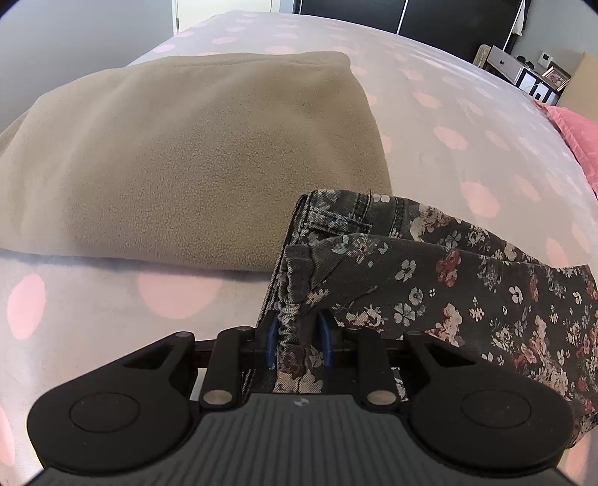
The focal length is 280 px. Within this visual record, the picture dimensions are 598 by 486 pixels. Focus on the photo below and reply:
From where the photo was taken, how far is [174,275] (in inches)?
7.94

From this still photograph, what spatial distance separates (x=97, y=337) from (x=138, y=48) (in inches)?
66.16

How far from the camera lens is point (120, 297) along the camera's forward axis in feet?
0.614

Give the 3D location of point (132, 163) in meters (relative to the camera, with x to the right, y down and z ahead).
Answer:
(-0.139, -0.069, 0.187)

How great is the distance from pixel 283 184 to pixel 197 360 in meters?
0.147

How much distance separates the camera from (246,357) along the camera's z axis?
89mm

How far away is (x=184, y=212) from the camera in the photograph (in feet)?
0.607

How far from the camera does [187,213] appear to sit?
0.608 feet

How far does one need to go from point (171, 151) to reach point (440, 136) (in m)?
0.377

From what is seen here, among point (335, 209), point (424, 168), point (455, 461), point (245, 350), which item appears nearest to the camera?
point (455, 461)

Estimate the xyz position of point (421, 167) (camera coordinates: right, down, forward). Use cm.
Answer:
(14.8, -10.2, 31.8)

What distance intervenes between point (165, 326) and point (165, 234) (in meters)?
0.067

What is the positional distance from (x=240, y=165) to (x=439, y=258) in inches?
6.29

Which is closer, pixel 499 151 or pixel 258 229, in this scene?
pixel 258 229

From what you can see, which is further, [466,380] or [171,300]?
[171,300]

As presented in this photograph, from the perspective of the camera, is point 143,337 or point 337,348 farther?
point 143,337

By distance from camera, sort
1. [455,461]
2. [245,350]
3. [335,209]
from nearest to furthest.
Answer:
[455,461], [245,350], [335,209]

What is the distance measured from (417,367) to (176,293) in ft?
0.587

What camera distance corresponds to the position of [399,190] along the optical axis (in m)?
0.286

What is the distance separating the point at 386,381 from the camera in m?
0.065

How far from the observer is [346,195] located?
0.567 ft

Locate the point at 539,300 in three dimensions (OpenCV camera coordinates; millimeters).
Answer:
(224, 49, 189)

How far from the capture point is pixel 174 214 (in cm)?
18.4
